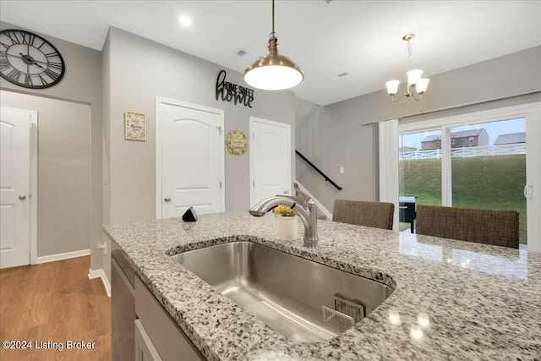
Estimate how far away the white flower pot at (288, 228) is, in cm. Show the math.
Edge pixels: (287, 216), (287, 241)
True span ≈ 11.0 cm
Span in the image = 241 − 216 = 25 px
Focal length ≈ 240 px
Distance from the camera = focal length × true span ÷ span in the image = 240 × 11.0 ÷ 25 = 105.6 cm
